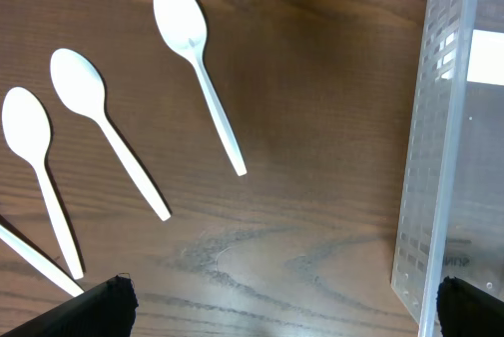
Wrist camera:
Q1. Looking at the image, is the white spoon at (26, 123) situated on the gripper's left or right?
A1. Left.

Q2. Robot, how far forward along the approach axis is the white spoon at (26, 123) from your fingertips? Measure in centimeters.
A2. Approx. 19.2 centimetres.

